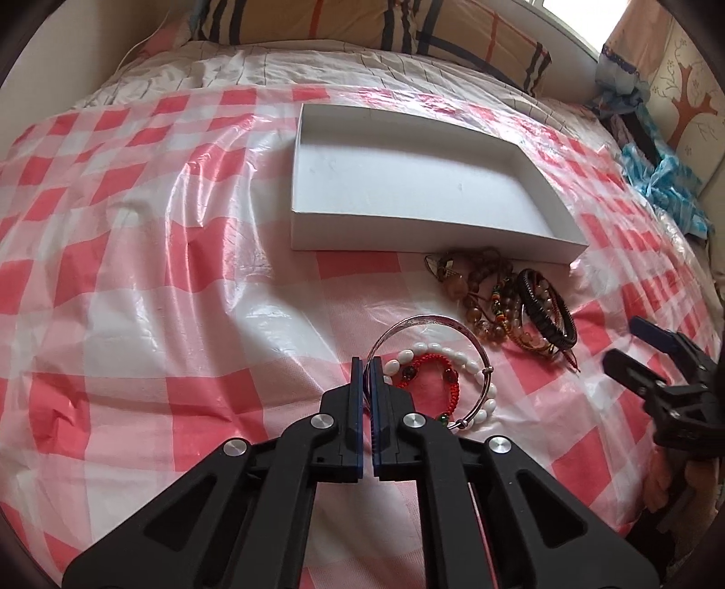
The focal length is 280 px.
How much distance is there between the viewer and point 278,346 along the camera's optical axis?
5.52 inches

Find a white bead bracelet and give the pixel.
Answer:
[458, 358]

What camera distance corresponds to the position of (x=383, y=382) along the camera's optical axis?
3.97 inches

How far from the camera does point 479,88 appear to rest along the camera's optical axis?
548 millimetres

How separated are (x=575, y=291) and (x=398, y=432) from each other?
26.8 centimetres

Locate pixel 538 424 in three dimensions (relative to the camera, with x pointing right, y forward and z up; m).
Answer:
(0.116, 0.142, -0.085)

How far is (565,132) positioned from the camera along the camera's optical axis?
1.807 feet

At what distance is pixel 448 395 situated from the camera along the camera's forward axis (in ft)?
0.491

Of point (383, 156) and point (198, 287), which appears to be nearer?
point (198, 287)

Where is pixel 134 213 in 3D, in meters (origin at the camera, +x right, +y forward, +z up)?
(-0.172, 0.154, 0.062)

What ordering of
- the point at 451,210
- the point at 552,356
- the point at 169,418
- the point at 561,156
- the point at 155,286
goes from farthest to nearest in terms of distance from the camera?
the point at 561,156, the point at 451,210, the point at 552,356, the point at 155,286, the point at 169,418

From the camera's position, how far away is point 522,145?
16.31 inches

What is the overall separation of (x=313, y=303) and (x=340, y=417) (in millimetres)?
93

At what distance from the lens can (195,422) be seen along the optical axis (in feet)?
0.379

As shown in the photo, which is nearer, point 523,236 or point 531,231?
point 523,236

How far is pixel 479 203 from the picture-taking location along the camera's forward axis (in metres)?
0.258

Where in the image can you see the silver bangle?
[431, 324]

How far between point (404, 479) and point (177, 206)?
8.55 inches

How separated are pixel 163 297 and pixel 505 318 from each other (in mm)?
231
